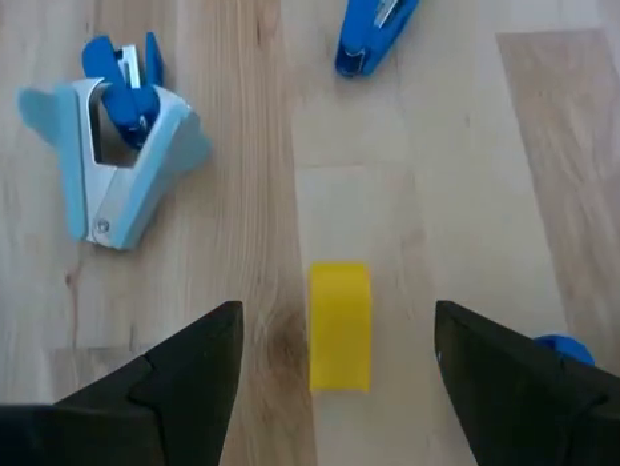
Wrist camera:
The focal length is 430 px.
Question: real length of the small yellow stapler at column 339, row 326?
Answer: I'd say 37 millimeters.

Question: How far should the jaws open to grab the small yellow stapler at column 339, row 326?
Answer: It's about 18 millimeters across.

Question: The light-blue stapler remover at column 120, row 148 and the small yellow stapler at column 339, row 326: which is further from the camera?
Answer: That's the light-blue stapler remover.

